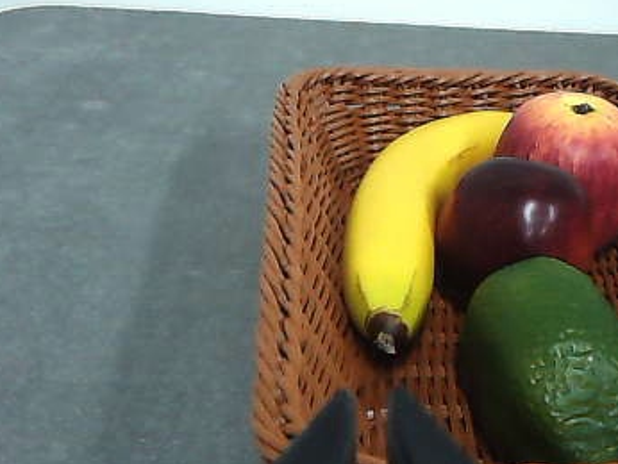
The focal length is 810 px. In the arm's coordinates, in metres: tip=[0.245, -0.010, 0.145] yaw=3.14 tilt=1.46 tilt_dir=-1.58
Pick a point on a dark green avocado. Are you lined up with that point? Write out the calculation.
Dark green avocado: at (556, 364)
Spot straight below the gripper: below the image
Error right in the image ≈ 0.057 m
Error up in the image ≈ 0.102 m
Image right, in the arm's axes = (cos(yaw), sin(yaw)) = (cos(3.14), sin(3.14)) = (-1.000, 0.002)
Image up, in the arm's axes = (-sin(yaw), cos(yaw)) = (-0.002, -1.000)
Move = error right · image right + error up · image up = 0.057 · (-1.000, 0.002) + 0.102 · (-0.002, -1.000) = (-0.057, -0.102) m
Target = tip + move = (0.245, -0.010) + (-0.057, -0.102) = (0.188, -0.112) m
Distance to move = √((-0.057)² + (-0.102)²) = 0.117 m
Lined up (within 0.02 m)? 0.117 ≥ 0.02, so no
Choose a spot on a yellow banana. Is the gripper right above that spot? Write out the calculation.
Yellow banana: at (404, 218)
Spot straight below the gripper: below the image
Error right in the image ≈ 0.015 m
Error up in the image ≈ 0.199 m
Image right, in the arm's axes = (cos(yaw), sin(yaw)) = (cos(3.14), sin(3.14)) = (-1.000, 0.002)
Image up, in the arm's axes = (-sin(yaw), cos(yaw)) = (-0.002, -1.000)
Move = error right · image right + error up · image up = 0.015 · (-1.000, 0.002) + 0.199 · (-0.002, -1.000) = (-0.015, -0.199) m
Target = tip + move = (0.245, -0.010) + (-0.015, -0.199) = (0.230, -0.209) m
Distance to move = √((-0.015)² + (-0.199)²) = 0.200 m
Lined up (within 0.02 m)? 0.200 ≥ 0.02, so no
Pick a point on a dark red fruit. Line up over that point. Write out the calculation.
Dark red fruit: at (513, 216)
Spot straight below the gripper: below the image
Error right in the image ≈ 0.056 m
Error up in the image ≈ 0.182 m
Image right, in the arm's axes = (cos(yaw), sin(yaw)) = (cos(3.14), sin(3.14)) = (-1.000, 0.002)
Image up, in the arm's axes = (-sin(yaw), cos(yaw)) = (-0.002, -1.000)
Move = error right · image right + error up · image up = 0.056 · (-1.000, 0.002) + 0.182 · (-0.002, -1.000) = (-0.056, -0.182) m
Target = tip + move = (0.245, -0.010) + (-0.056, -0.182) = (0.189, -0.192) m
Distance to move = √((-0.056)² + (-0.182)²) = 0.190 m
Already lined up (within 0.02 m)? 0.190 ≥ 0.02, so no
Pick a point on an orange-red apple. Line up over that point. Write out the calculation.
Orange-red apple: at (583, 149)
Spot straight below the gripper: below the image
Error right in the image ≈ 0.091 m
Error up in the image ≈ 0.227 m
Image right, in the arm's axes = (cos(yaw), sin(yaw)) = (cos(3.14), sin(3.14)) = (-1.000, 0.002)
Image up, in the arm's axes = (-sin(yaw), cos(yaw)) = (-0.002, -1.000)
Move = error right · image right + error up · image up = 0.091 · (-1.000, 0.002) + 0.227 · (-0.002, -1.000) = (-0.091, -0.227) m
Target = tip + move = (0.245, -0.010) + (-0.091, -0.227) = (0.154, -0.237) m
Distance to move = √((-0.091)² + (-0.227)²) = 0.245 m
Already lined up (within 0.02 m)? 0.245 ≥ 0.02, so no
